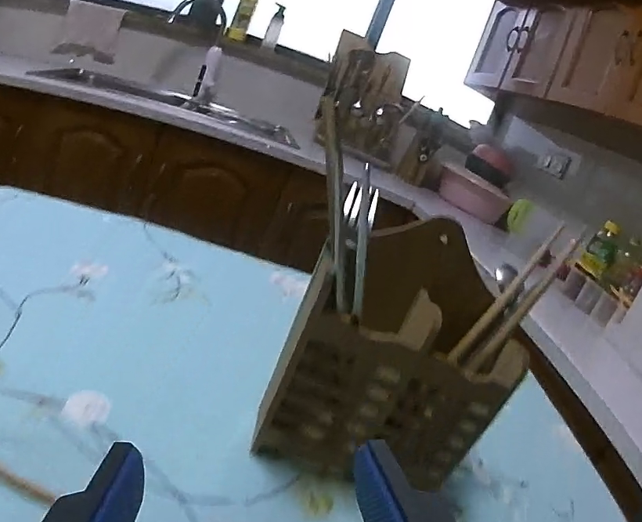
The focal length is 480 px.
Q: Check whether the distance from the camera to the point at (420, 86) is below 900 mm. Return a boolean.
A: False
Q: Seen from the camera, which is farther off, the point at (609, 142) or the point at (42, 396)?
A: The point at (609, 142)
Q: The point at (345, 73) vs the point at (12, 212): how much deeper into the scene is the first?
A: 1093 mm
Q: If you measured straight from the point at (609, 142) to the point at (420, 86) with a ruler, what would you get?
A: 882 mm
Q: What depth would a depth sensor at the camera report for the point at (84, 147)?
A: 1158 mm
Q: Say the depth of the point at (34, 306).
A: 341 mm
